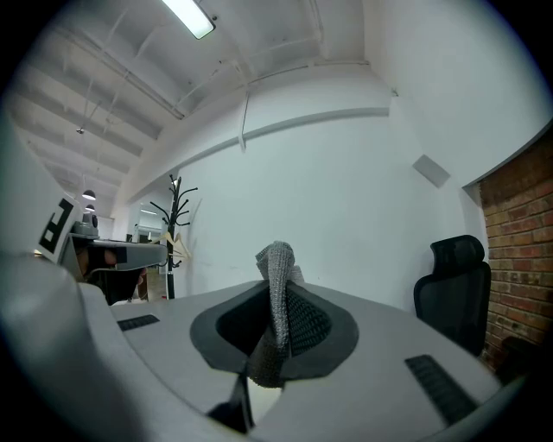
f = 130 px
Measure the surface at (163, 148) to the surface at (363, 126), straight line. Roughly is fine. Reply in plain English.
The segment joining the surface at (163, 148) and the surface at (363, 126) has a length of 306 centimetres.
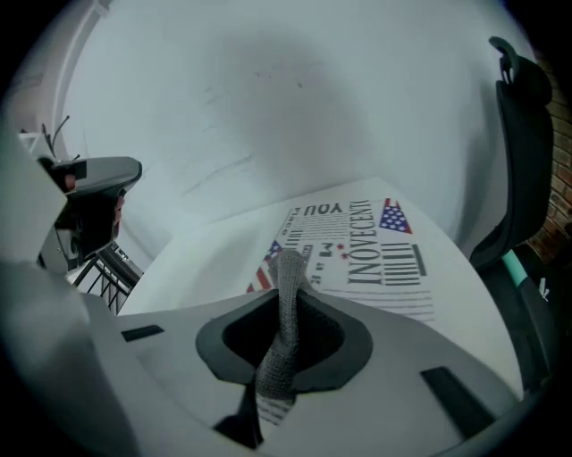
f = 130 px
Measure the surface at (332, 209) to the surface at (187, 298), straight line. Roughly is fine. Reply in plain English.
The segment joining the surface at (332, 209) and the surface at (187, 298) has a length of 31 centimetres.
